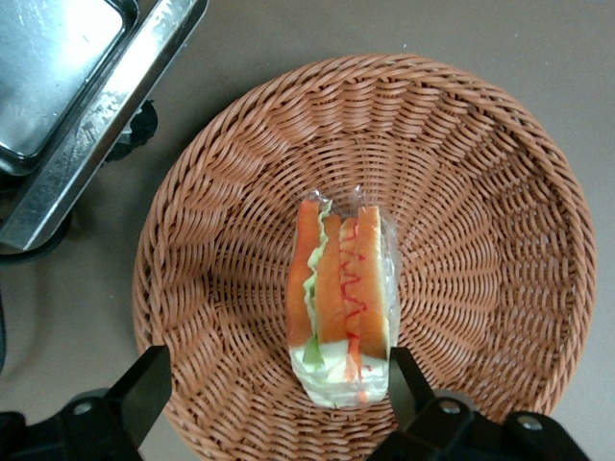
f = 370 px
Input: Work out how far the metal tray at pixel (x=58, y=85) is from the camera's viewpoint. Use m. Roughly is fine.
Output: 0.20 metres
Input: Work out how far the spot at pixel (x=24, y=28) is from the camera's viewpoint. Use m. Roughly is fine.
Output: 0.19 metres
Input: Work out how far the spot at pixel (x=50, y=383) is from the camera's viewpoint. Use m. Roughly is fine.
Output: 0.26 metres
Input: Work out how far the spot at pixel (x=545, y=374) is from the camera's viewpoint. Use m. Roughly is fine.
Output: 0.25 metres
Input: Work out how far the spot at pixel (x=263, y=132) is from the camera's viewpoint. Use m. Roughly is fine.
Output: 0.22 metres
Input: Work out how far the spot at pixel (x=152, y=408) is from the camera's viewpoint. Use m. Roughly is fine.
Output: 0.13 metres
